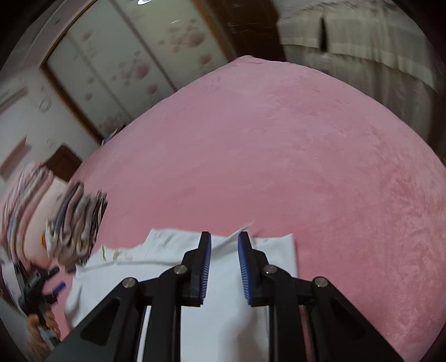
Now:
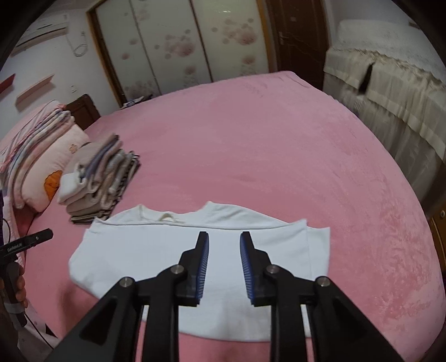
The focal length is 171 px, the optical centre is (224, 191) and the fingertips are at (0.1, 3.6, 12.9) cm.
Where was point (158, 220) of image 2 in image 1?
[113, 260]
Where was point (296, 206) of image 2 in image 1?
[243, 210]
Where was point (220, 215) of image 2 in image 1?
[159, 244]
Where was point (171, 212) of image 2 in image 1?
[124, 248]
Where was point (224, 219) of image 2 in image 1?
[163, 248]
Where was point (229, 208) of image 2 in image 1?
[164, 234]
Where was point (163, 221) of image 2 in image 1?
[117, 260]
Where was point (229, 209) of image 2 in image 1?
[164, 235]
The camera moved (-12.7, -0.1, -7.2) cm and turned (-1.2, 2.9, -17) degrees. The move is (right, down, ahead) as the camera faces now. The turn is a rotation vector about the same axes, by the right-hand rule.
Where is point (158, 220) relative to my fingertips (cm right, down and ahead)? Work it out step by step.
Match in image 1: (113, 260)
Lens distortion: too large to triangulate
Depth ≈ 33.5 cm
Right of the camera ≈ -13.8 cm
Down from the camera ≈ 6.1 cm
From the fingertips = (right, down, depth) - fingertips = (-13.8, 6.1, 33.5) - (0.1, 3.6, 12.9) = (-13.9, 2.5, 20.6) cm
Between the fingers? no
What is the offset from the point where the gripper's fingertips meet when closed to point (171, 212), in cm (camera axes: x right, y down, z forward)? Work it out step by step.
Match in image 1: (124, 248)
Lens distortion: too large to triangulate
Depth ≈ 34.7 cm
Right of the camera ≈ -11.1 cm
Down from the camera ≈ 4.3 cm
From the fingertips = (right, down, depth) - fingertips = (-11.1, 4.3, 34.7) - (0.1, 3.6, 12.9) = (-11.2, 0.7, 21.8) cm
Between the fingers? no
